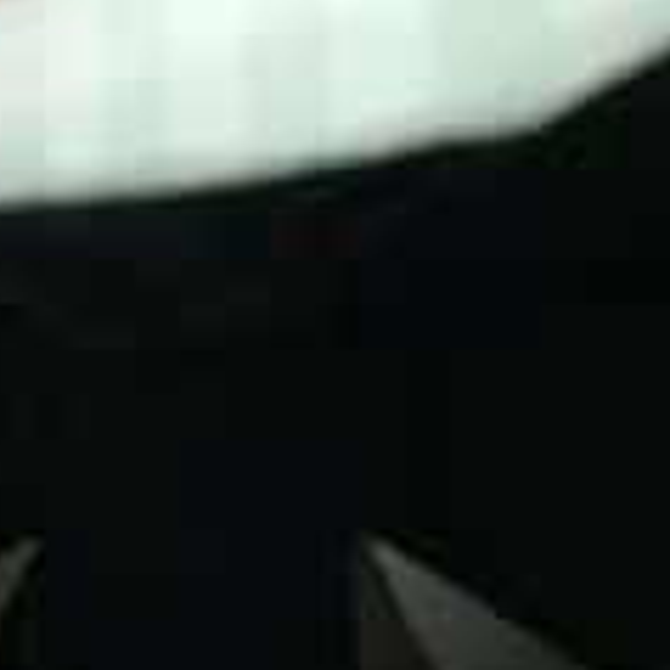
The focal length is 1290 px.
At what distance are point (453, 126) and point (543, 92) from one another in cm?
2.8

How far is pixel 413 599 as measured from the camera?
0.171 metres

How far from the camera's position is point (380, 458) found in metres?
0.360

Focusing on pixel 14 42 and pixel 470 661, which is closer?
pixel 470 661

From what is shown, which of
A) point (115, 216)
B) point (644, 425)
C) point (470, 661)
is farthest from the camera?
point (115, 216)

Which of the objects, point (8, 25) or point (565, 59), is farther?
point (8, 25)

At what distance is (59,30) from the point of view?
0.475m

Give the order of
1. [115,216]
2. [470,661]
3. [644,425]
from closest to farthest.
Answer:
[470,661] → [644,425] → [115,216]

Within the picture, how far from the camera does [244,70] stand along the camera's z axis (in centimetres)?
39.9

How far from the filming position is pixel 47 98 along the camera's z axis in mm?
480

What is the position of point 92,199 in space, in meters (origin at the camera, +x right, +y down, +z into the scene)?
(-0.086, -0.048, 0.451)

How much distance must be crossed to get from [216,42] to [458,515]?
0.171 meters

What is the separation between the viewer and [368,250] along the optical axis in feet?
1.191

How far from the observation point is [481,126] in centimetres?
33.6

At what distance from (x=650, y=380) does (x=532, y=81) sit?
79 mm

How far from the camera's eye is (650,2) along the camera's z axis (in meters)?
0.304

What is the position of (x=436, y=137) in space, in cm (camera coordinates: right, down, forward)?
(2.7, -5.2, 34.7)

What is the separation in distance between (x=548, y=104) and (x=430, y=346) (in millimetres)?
70

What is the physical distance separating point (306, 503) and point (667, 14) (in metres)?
0.165

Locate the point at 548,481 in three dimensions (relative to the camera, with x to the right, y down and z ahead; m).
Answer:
(0.052, 0.036, 0.325)

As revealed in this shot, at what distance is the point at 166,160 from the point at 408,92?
105 millimetres

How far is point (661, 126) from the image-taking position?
304 mm
